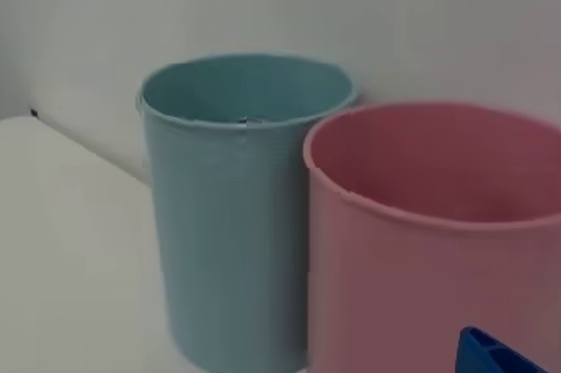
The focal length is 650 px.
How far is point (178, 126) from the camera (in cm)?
42.3
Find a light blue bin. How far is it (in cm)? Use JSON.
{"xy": [245, 217], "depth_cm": 44.0}
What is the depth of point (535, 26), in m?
0.396
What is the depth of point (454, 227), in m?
0.297
